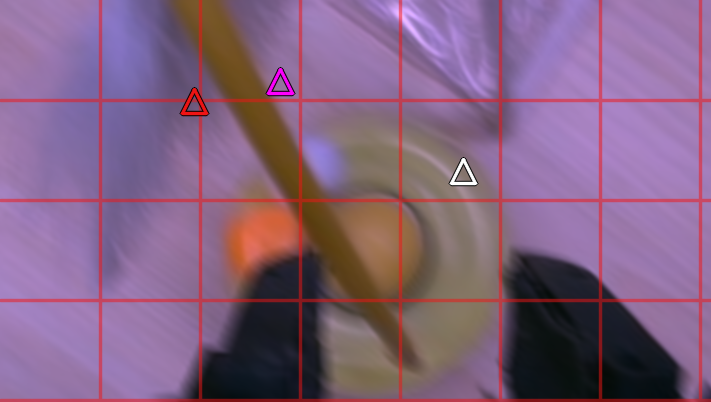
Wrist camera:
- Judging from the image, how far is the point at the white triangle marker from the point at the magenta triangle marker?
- 0.09 metres.
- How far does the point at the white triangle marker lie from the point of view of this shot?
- 0.22 metres.
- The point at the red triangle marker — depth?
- 0.27 metres.
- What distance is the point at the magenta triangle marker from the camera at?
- 0.27 metres.
